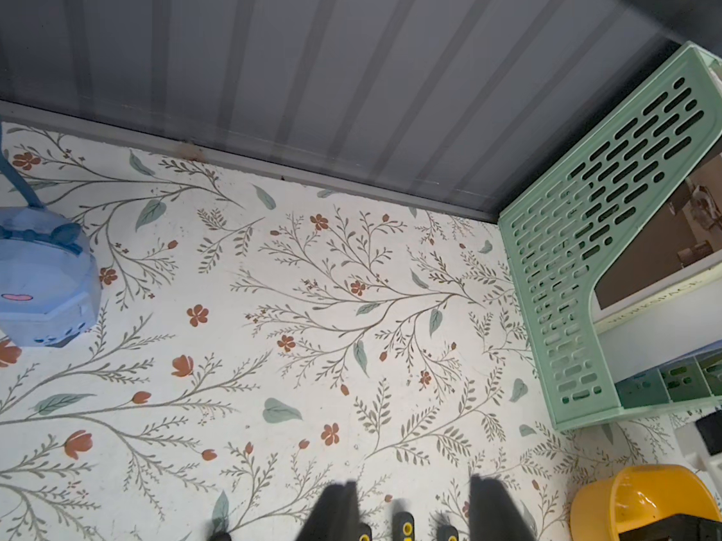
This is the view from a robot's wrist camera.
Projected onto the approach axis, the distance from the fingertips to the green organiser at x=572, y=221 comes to 36.7 cm.
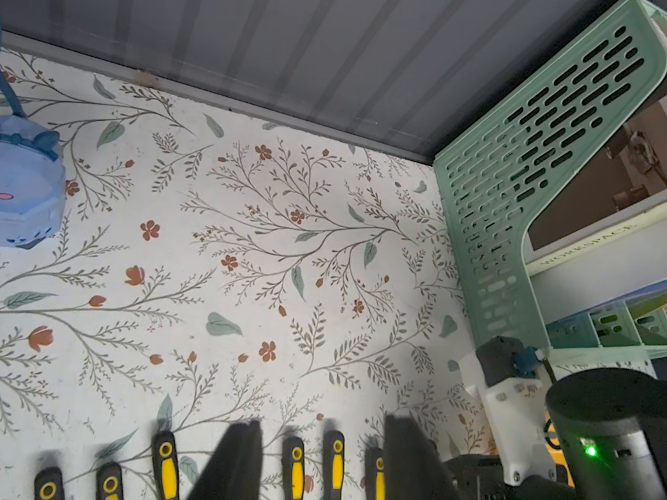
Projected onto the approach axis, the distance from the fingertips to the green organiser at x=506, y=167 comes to 37.4 cm.
